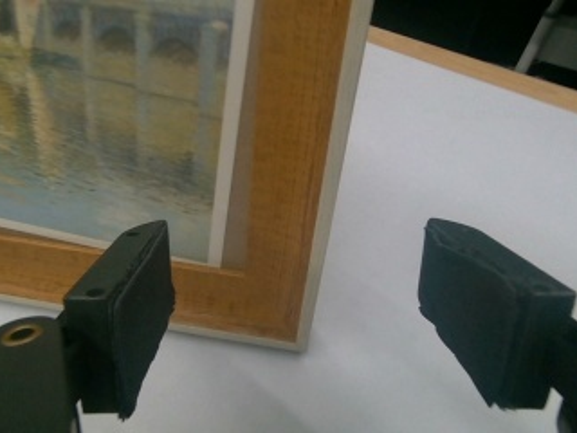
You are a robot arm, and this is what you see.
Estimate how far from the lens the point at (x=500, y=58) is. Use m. Approximately 1.511 m.
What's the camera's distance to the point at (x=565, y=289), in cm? I'd estimate 7.0 cm.
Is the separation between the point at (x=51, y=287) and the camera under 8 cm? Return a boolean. false
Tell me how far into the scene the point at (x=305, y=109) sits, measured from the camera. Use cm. Close to 11.8 cm.
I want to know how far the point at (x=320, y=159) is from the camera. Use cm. Looks like 12.3 cm.
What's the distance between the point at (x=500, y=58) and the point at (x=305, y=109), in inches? It comes to 66.6 in.
